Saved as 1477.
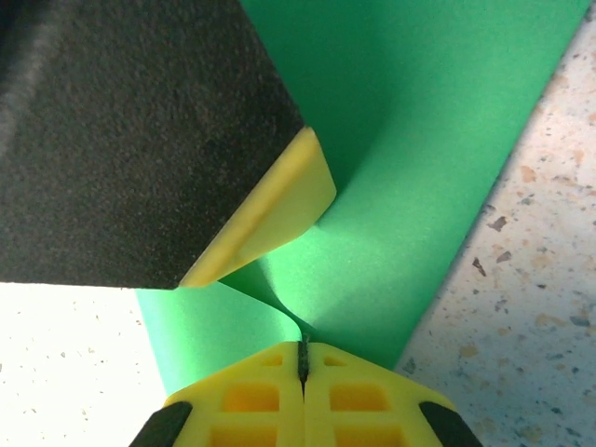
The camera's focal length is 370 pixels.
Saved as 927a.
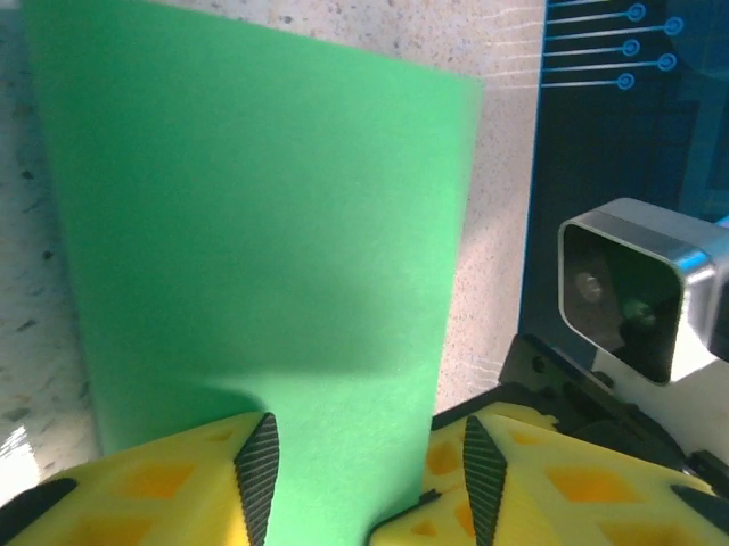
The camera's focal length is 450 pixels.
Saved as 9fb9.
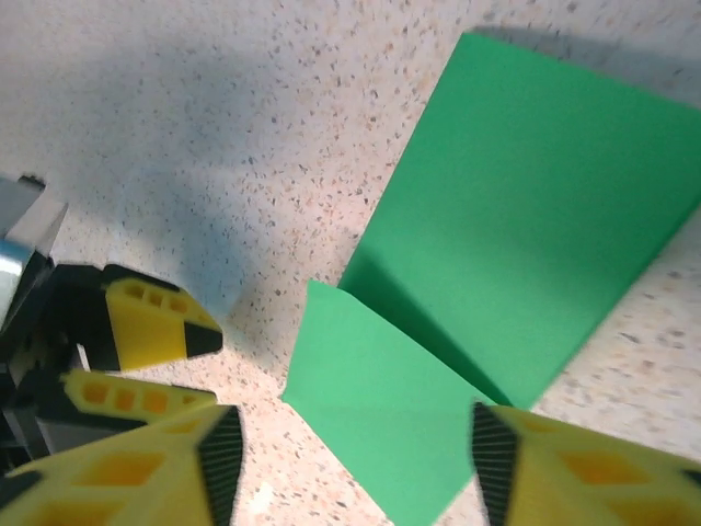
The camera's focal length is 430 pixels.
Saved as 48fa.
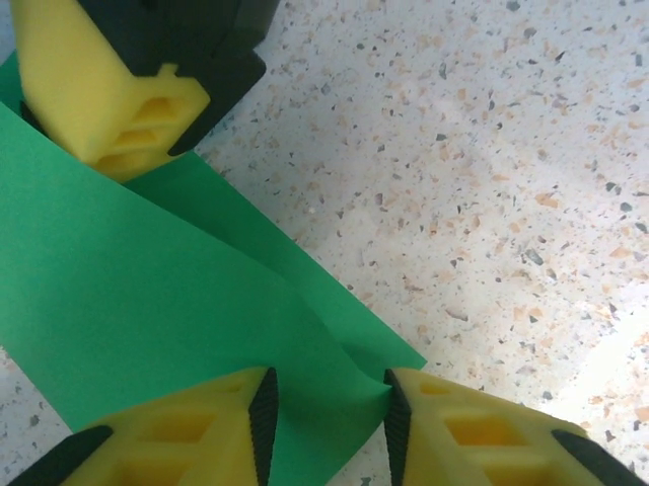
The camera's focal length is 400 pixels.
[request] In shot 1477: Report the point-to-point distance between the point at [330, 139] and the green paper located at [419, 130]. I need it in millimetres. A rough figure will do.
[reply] 22
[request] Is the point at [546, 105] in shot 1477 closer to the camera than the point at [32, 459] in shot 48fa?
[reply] Yes
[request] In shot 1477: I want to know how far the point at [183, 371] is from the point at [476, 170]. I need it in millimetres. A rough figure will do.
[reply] 100
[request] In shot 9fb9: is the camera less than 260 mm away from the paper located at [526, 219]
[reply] Yes
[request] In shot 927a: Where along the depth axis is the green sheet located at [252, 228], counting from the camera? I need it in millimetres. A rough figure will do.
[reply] 88
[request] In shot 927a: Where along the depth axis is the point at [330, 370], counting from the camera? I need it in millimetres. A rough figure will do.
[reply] 104
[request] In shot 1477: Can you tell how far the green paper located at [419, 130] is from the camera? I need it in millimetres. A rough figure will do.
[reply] 83
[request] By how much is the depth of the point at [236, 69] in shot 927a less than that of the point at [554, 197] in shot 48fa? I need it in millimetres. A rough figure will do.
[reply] 31
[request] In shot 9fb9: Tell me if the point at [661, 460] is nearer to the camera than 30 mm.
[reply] No
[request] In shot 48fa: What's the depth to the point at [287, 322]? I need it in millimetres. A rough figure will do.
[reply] 95
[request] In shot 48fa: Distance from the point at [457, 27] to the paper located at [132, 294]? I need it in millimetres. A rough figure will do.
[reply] 123
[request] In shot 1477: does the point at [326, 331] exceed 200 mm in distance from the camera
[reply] No
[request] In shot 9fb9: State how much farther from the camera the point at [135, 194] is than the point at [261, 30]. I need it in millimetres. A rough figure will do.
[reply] 91
